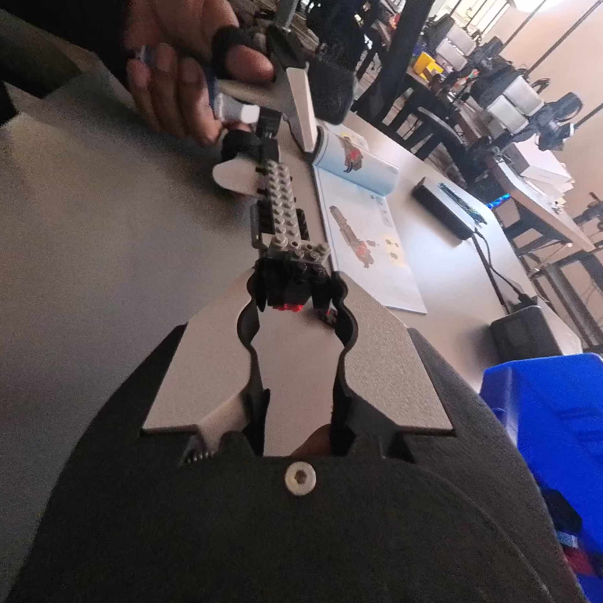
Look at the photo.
Input: Tell me how far into the scene the grey table at (90, 256) sits, measured from the camera. In cm, please. No need to be exact. Reply in plain English.
Output: Relative to the camera, the grey table at (90, 256) sits at a depth of 16 cm.
Input: Please report the distance between the lens and point (549, 325). In cm, please. No need to be exact. Reply in plain English.
Output: In camera coordinates, point (549, 325) has a depth of 30 cm.
Input: Give the 3D distance separating the black bar at (441, 216) and the open instruction booklet at (364, 229). In cm, please. No need to be exact. Reply in plain English.
Output: The vector from the black bar at (441, 216) to the open instruction booklet at (364, 229) has a length of 23 cm.
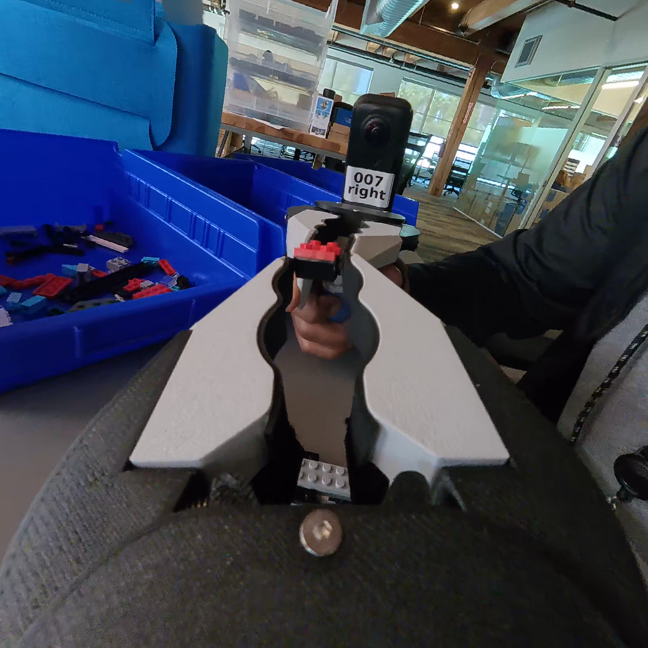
Input: Tell me how far into the scene the blue bin at (40, 349) sits, measured from the camera. In cm, please. No need to be exact. Reply in plain English.
Output: Relative to the camera, the blue bin at (40, 349) sits at a depth of 20 cm.
Input: Please report the distance between the lens and point (549, 450). In cm, please. No need to be exact. Reply in plain English.
Output: In camera coordinates, point (549, 450) has a depth of 7 cm.
Input: Give the 3D distance separating point (564, 154) and point (549, 23). In cm, please. No need to be exact. Reply in plain English.
Output: The vector from point (564, 154) to point (549, 23) has a length of 223 cm.
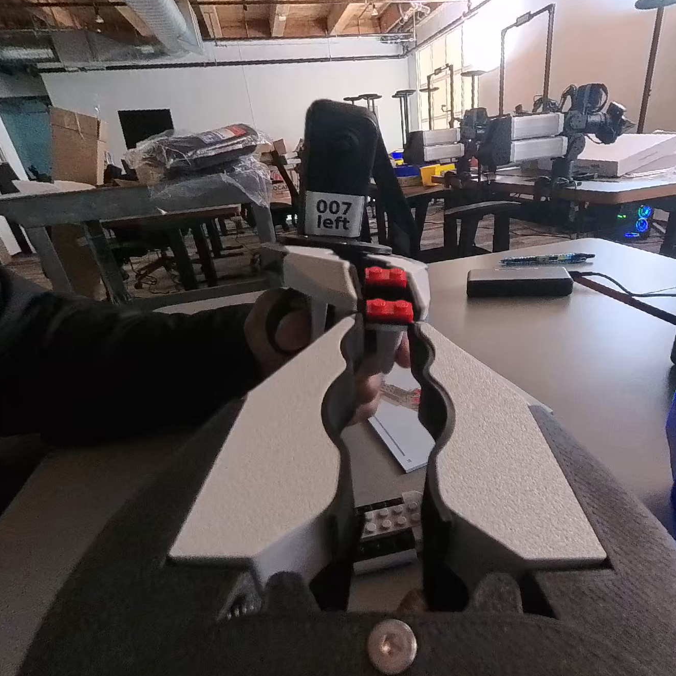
Input: Tell me how far into the scene the counter at (567, 350) sits, measured from the camera. In cm, please. No need to be exact. Reply in plain English.
Output: Relative to the camera, the counter at (567, 350) sits at a depth of 37 cm.
Input: Please report the distance between the lens and the red plate at (389, 311). In cm, please. No need to be exact. Reply in plain English.
Output: In camera coordinates, the red plate at (389, 311) has a depth of 14 cm.
Input: Give the 3D distance separating the counter at (567, 350) and the red plate at (389, 311). In cm, please. No need to be exact. Reply in plain English.
Output: The vector from the counter at (567, 350) to the red plate at (389, 311) has a length of 30 cm.
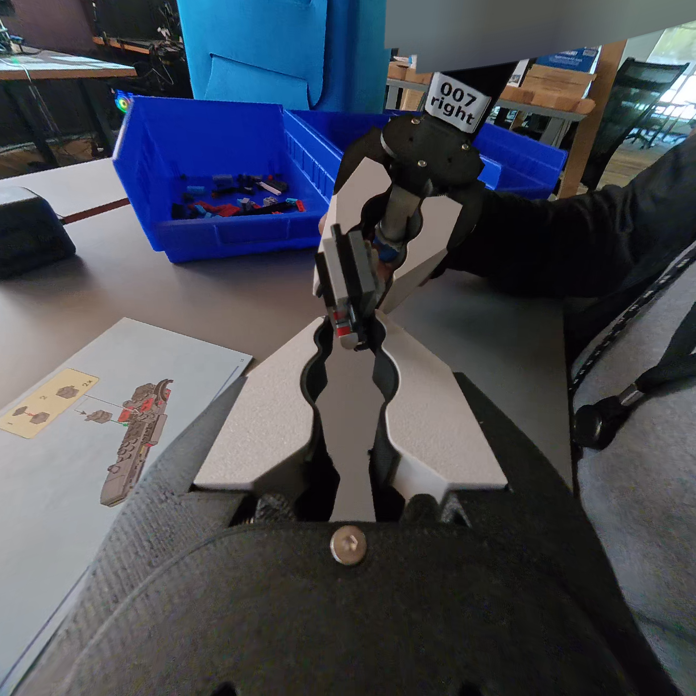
Input: Tell me how far into the scene the lego model at (348, 278) sits, measured from the camera. In cm, please. No need to be exact. Reply in plain English.
Output: Relative to the camera, the lego model at (348, 278) sits at a depth of 9 cm.
Input: Please report the distance between the lens and point (256, 552). In cm, please. No need to be exact. Reply in plain English.
Output: In camera coordinates, point (256, 552) has a depth of 5 cm.
Input: Give the 3D distance separating point (692, 455) and point (514, 125). In cm, please. No need to be exact. Reply in plain English.
Output: The vector from point (692, 455) to point (514, 125) has a length of 276 cm.
